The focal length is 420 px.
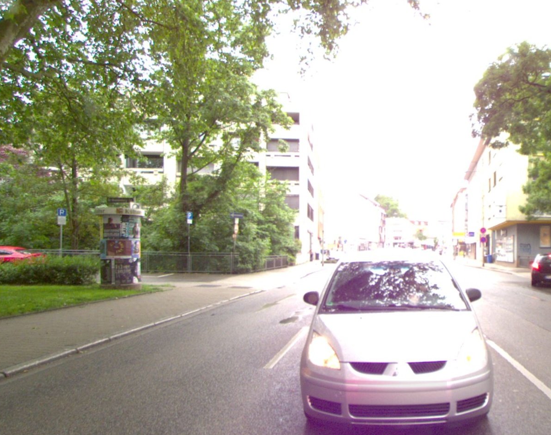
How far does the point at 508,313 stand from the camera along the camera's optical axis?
9.35 m

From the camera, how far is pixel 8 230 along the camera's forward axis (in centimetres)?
2828

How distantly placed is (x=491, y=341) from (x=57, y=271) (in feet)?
57.3

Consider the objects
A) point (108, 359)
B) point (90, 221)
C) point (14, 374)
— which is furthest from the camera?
point (90, 221)

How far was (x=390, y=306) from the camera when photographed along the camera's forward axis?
5758 mm

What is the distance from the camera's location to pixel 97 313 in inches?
464

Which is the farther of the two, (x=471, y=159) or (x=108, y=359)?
(x=471, y=159)

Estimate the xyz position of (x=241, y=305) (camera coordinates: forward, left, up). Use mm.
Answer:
(13248, 864, -2720)

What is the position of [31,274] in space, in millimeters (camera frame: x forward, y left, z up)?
(19023, 8992, -2334)

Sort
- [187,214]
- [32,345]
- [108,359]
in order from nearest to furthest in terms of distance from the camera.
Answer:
[108,359], [32,345], [187,214]

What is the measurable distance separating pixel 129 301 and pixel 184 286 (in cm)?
571

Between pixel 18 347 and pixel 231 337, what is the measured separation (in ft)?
11.1

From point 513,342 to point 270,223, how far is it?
27.5 m

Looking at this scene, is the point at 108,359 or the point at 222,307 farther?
the point at 222,307

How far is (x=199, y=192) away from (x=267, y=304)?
15.9 meters

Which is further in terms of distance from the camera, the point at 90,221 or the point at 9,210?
the point at 90,221

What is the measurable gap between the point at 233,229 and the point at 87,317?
16.2m

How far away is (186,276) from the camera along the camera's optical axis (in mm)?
24019

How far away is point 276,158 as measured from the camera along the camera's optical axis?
47920mm

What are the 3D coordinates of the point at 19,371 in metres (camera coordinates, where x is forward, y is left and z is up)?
(6.74, 3.40, -2.18)

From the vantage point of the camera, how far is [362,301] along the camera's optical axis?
5.20 m

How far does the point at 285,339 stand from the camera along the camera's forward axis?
7955 mm

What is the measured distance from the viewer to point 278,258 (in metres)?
31.6
